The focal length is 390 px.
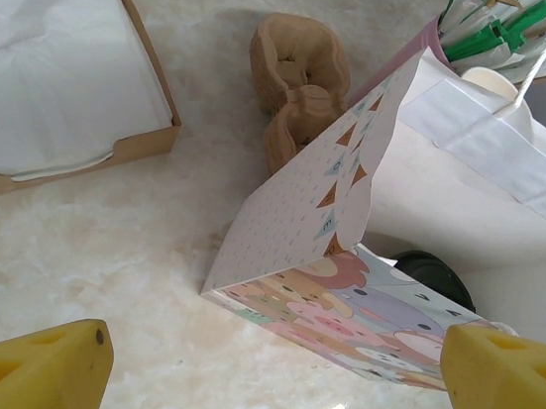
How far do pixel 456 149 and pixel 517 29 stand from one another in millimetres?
225

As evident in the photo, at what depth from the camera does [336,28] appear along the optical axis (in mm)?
558

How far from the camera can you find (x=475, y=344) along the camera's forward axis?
0.080 m

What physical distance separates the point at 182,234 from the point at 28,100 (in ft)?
0.573

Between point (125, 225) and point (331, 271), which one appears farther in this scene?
point (125, 225)

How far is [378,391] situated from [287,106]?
31.5 cm

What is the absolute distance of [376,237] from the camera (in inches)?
14.28

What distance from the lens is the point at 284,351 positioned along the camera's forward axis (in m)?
0.390

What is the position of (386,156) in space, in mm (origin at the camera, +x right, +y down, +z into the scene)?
(78, -33, 268)

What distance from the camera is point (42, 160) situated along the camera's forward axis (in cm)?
31.2

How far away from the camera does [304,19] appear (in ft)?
1.417

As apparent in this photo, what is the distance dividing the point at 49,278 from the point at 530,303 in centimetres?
39.1

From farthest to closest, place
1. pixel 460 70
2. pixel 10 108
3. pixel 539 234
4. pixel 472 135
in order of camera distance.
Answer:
1. pixel 460 70
2. pixel 10 108
3. pixel 539 234
4. pixel 472 135

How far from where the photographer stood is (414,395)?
43.3 centimetres

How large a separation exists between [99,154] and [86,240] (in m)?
0.078

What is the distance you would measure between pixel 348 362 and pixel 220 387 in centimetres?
12.0

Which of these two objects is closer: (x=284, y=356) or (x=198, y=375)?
(x=198, y=375)

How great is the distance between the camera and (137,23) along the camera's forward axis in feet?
1.224

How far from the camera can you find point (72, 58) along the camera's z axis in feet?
1.121

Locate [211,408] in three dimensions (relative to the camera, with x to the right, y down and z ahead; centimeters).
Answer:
(-5.5, 18.2, 34.8)

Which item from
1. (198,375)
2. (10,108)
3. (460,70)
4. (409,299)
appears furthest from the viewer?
(460,70)

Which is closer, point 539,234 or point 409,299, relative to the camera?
point 409,299

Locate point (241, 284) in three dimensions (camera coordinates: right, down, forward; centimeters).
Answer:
(-2.1, 5.3, 25.8)
